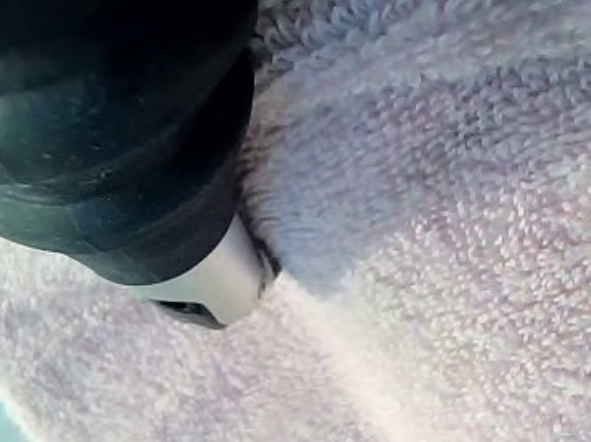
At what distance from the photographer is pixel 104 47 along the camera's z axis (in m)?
0.062

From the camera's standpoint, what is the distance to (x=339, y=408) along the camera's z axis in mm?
117

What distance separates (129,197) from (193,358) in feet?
0.207

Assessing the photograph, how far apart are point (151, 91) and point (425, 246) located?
0.161ft

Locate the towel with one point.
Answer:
(540, 263)

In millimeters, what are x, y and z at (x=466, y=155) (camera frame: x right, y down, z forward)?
(25, -10, 73)

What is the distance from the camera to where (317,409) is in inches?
4.67

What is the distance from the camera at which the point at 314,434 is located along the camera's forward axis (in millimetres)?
120

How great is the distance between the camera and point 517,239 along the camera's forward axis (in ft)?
0.251

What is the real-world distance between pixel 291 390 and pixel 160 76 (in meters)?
0.079

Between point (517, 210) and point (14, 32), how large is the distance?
0.070m

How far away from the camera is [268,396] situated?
12.0 centimetres

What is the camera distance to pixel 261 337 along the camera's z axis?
0.116 metres

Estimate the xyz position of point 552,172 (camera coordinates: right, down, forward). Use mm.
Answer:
(37, -7, 71)

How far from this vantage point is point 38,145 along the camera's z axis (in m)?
0.068
